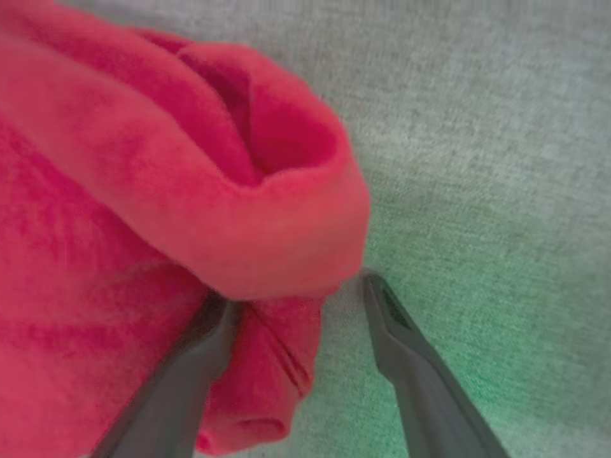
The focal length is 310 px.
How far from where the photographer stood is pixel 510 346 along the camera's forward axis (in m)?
0.086

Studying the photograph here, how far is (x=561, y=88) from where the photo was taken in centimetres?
7.7

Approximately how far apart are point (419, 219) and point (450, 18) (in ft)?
0.165

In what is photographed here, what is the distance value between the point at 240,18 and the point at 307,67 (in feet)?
0.072

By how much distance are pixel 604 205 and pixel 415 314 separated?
0.055 m

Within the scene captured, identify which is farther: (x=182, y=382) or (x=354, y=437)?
(x=354, y=437)

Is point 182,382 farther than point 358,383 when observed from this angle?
No

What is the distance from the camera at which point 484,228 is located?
0.269 feet

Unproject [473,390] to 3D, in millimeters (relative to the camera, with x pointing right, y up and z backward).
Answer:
(47, -46, -89)

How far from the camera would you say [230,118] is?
78 mm

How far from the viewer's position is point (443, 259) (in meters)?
0.084

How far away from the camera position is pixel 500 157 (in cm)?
7.9

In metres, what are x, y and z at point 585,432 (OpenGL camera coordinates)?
(0.082, -0.059, -0.089)

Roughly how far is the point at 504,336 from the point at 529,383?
1.6 centimetres

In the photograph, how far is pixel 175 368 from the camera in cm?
6.9

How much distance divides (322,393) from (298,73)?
9.4 cm

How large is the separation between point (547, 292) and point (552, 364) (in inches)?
0.85

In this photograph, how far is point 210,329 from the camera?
7.9 centimetres

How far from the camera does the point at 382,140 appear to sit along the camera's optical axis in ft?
0.265

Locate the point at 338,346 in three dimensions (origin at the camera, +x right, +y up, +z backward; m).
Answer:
(0.010, -0.036, -0.095)
